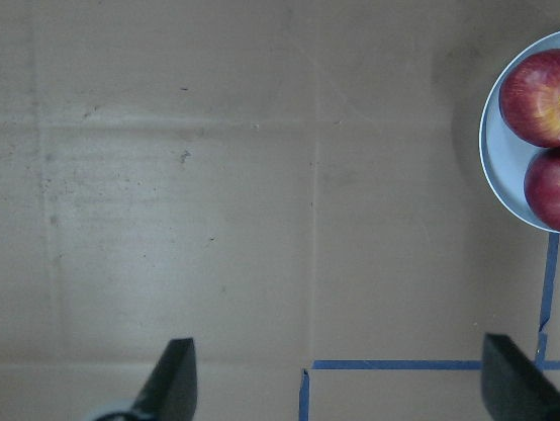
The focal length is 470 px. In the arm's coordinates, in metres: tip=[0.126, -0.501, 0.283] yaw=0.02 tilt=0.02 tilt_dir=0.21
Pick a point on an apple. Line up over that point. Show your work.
Apple: pixel (554, 96)
Going straight down, the gripper lands at: (310, 211)
Gap right in the picture ~ 0.187 m
Gap up in the picture ~ 0.097 m
Picture right, in the arm's axes = (cos(yaw), sin(yaw)) = (cos(0.02), sin(0.02)) = (1.000, 0.020)
Picture up, in the arm's axes = (-sin(yaw), cos(yaw)) = (-0.020, 1.000)
Move = gap right * picture right + gap up * picture up = 0.187 * (1.000, 0.020) + 0.097 * (-0.020, 1.000) = (0.185, 0.101) m
Target = tip + move = (0.126, -0.501) + (0.185, 0.101) = (0.311, -0.400) m
Distance to move = sqrt(0.185**2 + 0.101**2) = 0.211 m
Already lined up (within 0.02 m)? 0.211 >= 0.02, so no
